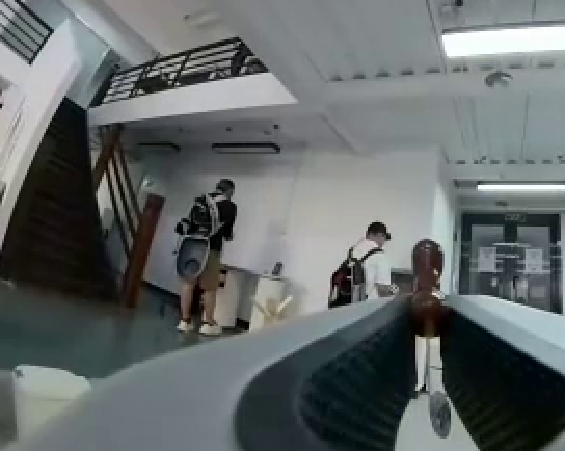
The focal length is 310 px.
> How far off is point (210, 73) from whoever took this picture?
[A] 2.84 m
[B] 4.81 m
[B] 4.81 m
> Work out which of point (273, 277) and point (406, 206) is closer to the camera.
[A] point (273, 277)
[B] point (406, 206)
[B] point (406, 206)
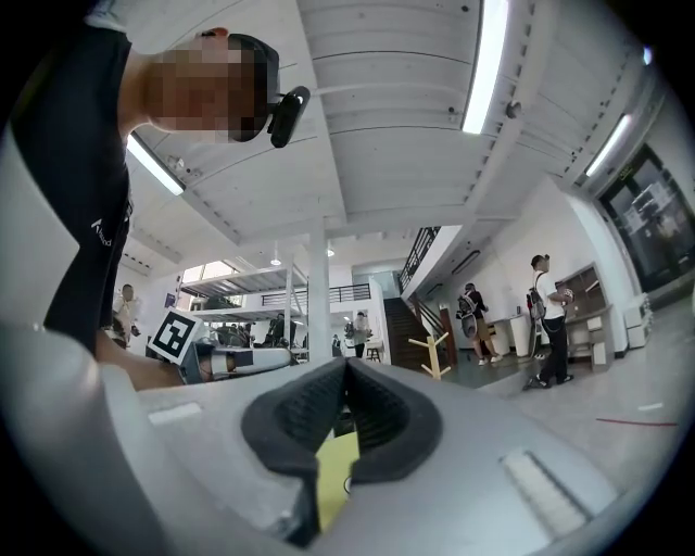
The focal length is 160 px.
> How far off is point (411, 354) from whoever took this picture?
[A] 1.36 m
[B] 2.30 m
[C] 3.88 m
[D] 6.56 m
[C] 3.88 m
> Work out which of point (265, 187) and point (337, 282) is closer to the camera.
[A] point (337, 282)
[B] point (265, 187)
[B] point (265, 187)
